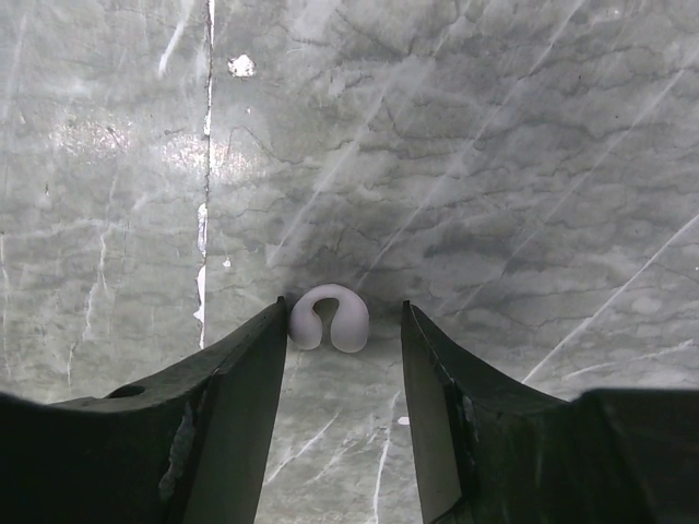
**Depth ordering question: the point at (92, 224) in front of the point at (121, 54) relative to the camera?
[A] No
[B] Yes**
A

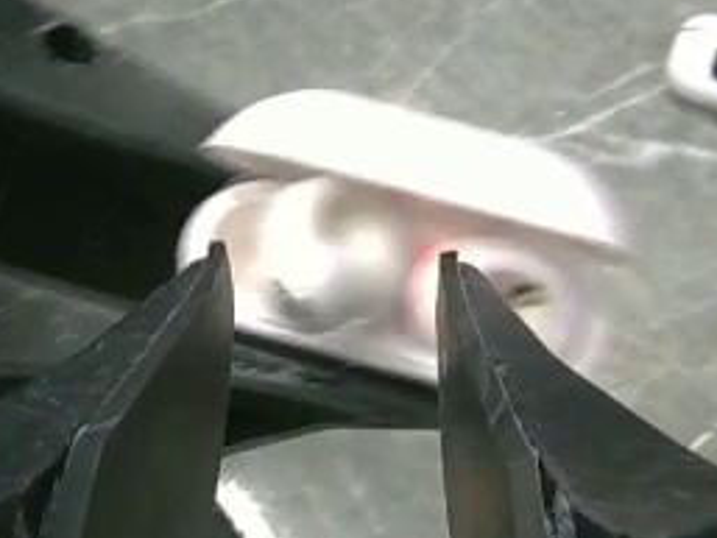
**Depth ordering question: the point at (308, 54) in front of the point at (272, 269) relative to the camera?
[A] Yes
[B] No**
B

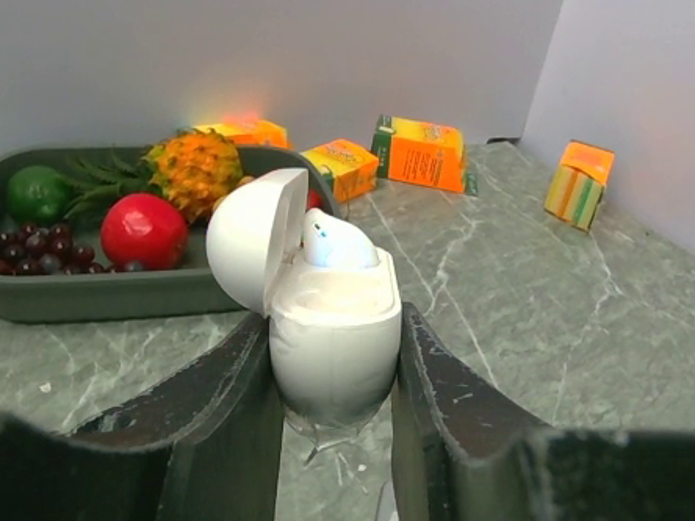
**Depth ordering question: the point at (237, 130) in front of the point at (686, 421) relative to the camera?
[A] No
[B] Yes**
A

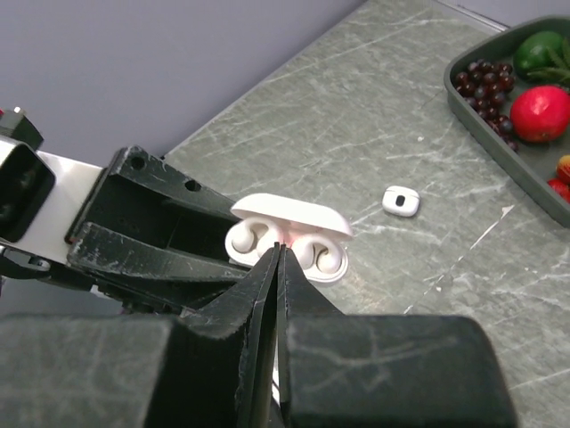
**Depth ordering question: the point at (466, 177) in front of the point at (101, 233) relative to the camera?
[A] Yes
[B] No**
B

